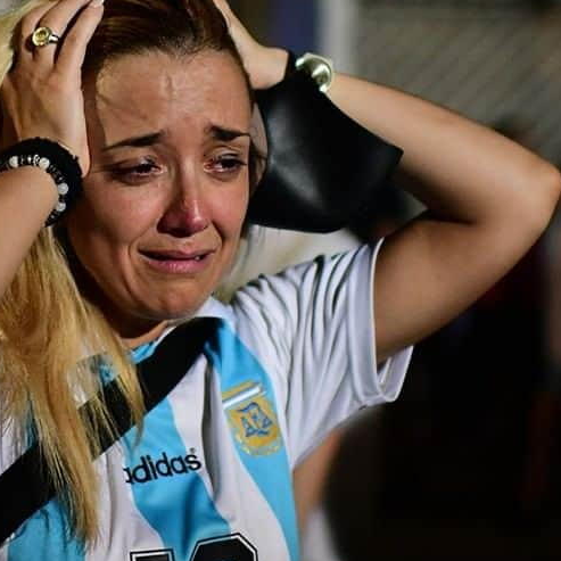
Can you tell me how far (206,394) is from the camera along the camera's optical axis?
2.30m

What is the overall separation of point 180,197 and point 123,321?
218 millimetres

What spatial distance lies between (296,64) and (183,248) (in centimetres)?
40

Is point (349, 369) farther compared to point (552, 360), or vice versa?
point (552, 360)

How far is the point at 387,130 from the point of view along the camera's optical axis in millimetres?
2478

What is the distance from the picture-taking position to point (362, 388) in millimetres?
2492

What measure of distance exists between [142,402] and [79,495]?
18 centimetres

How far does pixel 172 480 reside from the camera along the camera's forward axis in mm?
2203

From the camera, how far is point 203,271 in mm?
2223

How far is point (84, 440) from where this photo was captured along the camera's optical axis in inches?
83.9

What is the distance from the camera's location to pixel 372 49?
41.9 feet

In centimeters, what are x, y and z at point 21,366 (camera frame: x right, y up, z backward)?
(-32, -11, -217)

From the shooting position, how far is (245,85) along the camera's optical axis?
231cm

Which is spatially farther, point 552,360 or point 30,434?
point 552,360

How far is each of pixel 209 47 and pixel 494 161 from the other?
482mm

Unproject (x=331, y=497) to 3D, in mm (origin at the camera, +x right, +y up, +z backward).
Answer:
(112, -478, -3901)

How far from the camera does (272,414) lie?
2.36 meters

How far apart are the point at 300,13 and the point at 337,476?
29.5 ft

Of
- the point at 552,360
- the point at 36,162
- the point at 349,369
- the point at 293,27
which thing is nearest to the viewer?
the point at 36,162

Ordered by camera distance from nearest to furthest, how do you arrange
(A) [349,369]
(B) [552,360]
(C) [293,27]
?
(A) [349,369], (B) [552,360], (C) [293,27]

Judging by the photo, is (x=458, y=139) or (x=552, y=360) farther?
(x=552, y=360)

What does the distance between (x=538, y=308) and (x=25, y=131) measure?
354 inches

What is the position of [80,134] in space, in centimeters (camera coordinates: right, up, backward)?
(-24, 18, -212)
